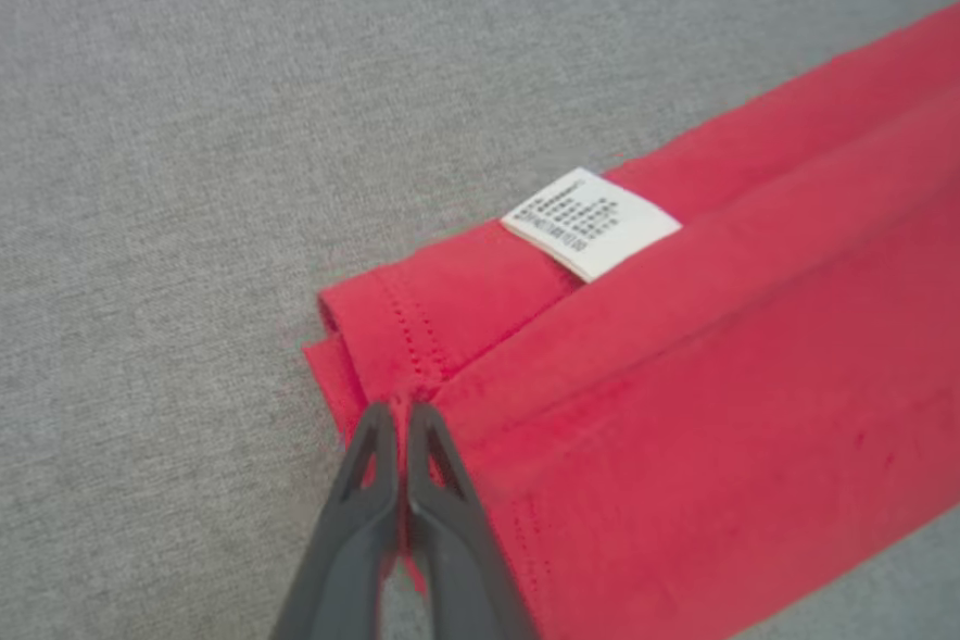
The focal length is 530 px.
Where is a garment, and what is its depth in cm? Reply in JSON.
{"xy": [731, 409], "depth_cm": 14.1}
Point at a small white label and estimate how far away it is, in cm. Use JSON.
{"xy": [585, 218], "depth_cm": 13.0}
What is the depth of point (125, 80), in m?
0.15
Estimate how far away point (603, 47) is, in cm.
16.3
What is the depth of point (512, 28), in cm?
16.1
